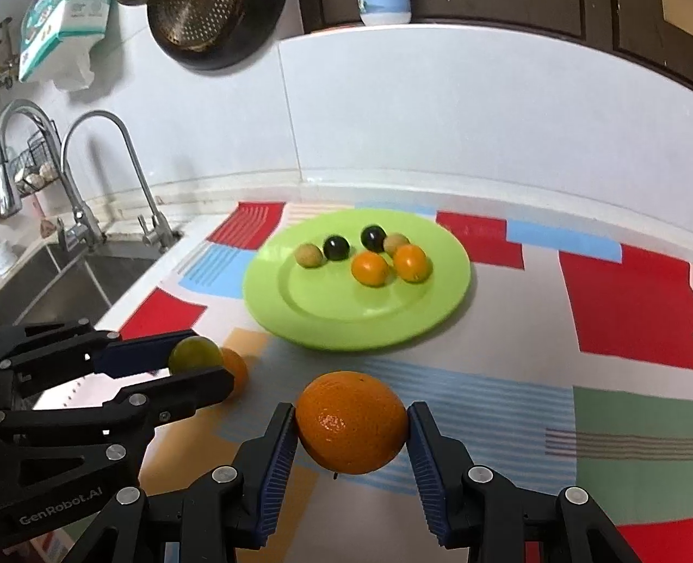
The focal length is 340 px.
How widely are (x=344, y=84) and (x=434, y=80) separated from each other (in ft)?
0.342

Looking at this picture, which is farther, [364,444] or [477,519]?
[364,444]

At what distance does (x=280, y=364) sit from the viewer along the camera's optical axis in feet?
0.848

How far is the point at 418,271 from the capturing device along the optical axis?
0.298 m

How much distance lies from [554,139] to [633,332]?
0.729ft

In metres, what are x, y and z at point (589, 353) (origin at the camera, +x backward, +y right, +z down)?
(-0.224, 0.206, 0.055)

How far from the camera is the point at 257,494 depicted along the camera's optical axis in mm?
66

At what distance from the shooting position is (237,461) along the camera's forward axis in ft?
0.261

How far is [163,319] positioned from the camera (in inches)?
12.55

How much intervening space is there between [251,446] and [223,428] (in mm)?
155

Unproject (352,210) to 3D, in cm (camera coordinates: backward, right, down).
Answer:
(-40.8, 0.8, -8.7)

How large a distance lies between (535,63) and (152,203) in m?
0.540

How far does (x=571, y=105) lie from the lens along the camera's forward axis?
26.7 centimetres

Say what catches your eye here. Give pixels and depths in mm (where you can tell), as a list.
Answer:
- large orange (352, 423): 99 mm
- wide lime-green plate (347, 322): 277 mm
- sink (59, 284)

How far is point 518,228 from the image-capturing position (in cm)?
35.6

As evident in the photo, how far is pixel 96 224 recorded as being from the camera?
56.8cm

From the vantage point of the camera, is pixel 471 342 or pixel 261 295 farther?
pixel 261 295

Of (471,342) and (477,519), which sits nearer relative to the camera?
(477,519)
